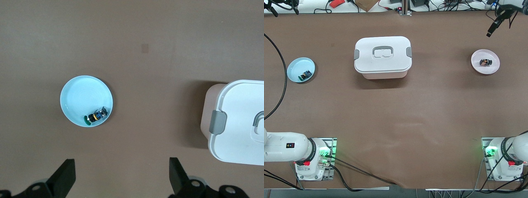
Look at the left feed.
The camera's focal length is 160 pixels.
Q1. Width of the blue plate near (78,99) please. Give it in m. Number only.
A1. 0.186

Q2. What's the straight distance from the white lidded box near (241,124) over to the blue plate near (78,99) in m? Number only.
A2. 0.509

Q3. Quick one: depth of the white lidded box near (241,124) in m? Number only.
A3. 0.417

